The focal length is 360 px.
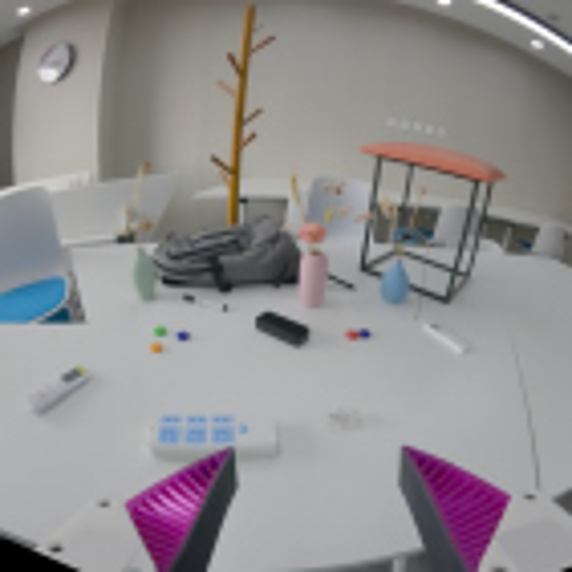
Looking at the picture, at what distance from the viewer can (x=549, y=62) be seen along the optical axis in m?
2.51

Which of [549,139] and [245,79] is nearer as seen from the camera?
[245,79]

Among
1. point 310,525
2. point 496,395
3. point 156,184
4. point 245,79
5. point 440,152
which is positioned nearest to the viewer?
point 310,525

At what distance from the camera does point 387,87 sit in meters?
2.76

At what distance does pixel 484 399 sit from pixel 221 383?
569 millimetres

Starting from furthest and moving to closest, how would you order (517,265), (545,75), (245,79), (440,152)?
(545,75) → (517,265) → (245,79) → (440,152)

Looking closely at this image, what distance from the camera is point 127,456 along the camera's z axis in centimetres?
50.1

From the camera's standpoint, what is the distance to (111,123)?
2558mm

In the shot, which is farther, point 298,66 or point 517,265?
point 298,66

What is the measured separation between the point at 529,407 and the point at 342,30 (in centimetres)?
316.4

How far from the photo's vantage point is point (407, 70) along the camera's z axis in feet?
8.83

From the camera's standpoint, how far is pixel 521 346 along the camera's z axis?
0.86 metres

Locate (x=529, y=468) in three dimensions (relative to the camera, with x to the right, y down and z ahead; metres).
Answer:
(0.446, 0.331, 0.475)

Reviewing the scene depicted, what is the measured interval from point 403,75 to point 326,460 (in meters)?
3.28

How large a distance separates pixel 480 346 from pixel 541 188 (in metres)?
3.70

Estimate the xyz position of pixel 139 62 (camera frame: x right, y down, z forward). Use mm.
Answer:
(-1316, -1967, 2422)

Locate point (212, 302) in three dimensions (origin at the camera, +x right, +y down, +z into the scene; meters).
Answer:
(-0.210, 0.043, 1.005)

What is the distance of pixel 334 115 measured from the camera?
287.4cm

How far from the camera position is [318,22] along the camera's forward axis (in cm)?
244.8

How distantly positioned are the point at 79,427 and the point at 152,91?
2931mm

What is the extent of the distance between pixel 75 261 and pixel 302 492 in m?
1.27

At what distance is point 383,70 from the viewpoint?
269.0 cm

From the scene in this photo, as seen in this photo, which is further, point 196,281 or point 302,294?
point 196,281
